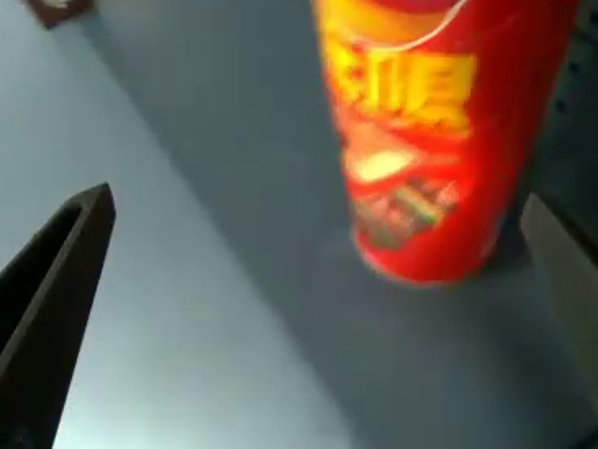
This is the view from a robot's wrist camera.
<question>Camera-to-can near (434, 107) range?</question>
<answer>0.149 meters</answer>
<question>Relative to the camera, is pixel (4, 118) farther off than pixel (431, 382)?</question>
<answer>Yes</answer>
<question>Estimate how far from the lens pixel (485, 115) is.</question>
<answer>0.151 meters</answer>
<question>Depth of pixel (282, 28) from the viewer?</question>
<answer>0.350 meters</answer>
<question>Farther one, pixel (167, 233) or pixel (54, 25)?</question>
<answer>Pixel (54, 25)</answer>
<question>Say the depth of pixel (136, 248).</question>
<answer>0.288 meters</answer>
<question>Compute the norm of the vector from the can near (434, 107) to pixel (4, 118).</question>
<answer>0.310 meters</answer>
